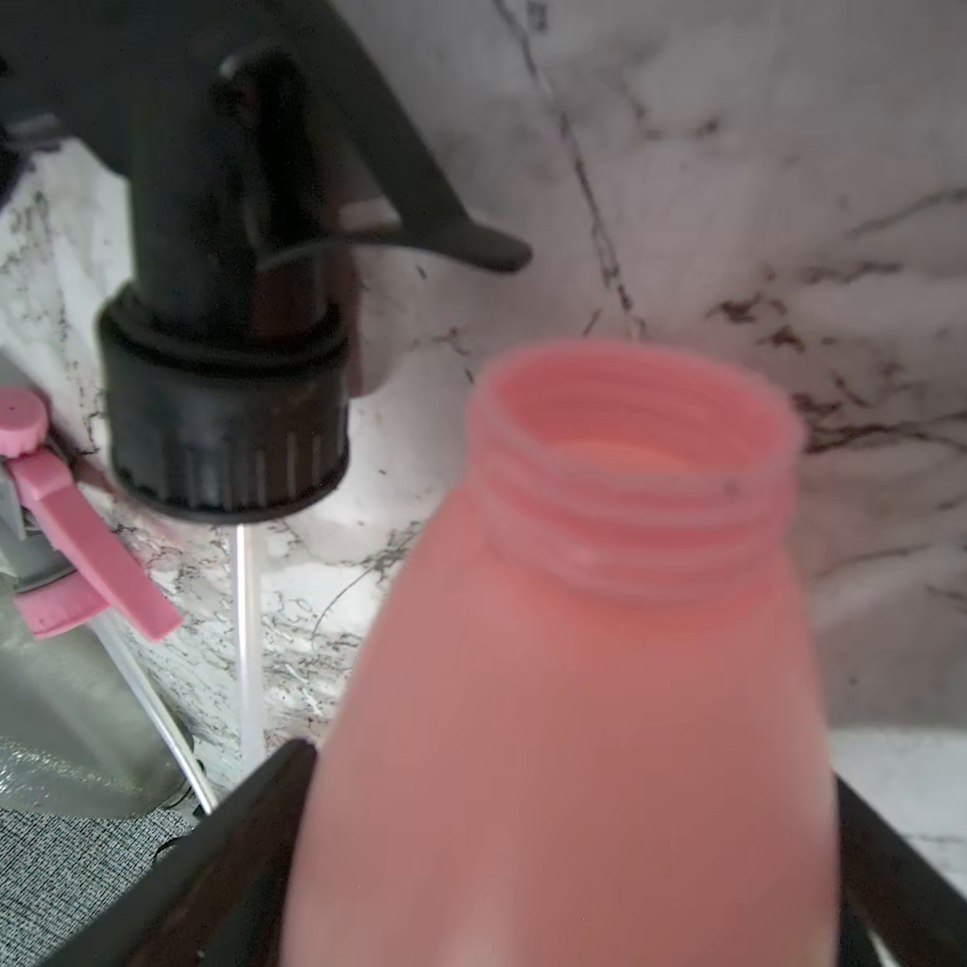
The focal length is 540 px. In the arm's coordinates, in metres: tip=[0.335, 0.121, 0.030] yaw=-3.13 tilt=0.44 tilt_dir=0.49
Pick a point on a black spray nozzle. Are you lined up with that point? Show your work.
Black spray nozzle: pixel (213, 336)
Where the gripper would land: (596, 664)
Gap right in the image ≈ -0.045 m
Gap up in the image ≈ 0.070 m
Image right, in the arm's axes = (cos(yaw), sin(yaw)) = (cos(-3.13), sin(-3.13)) = (-1.000, -0.012)
Image up, in the arm's axes = (-sin(yaw), cos(yaw)) = (0.012, -1.000)
Move = gap right × image right + gap up × image up = -0.045 × (-1.000, -0.012) + 0.070 × (0.012, -1.000) = (0.046, -0.069) m
Goal = tip + move = (0.335, 0.121) + (0.046, -0.069) = (0.381, 0.052) m
Distance to move = √(0.046² + (-0.069)²) = 0.083 m
Lined up (within 0.02 m)? 0.083 ≥ 0.02, so no
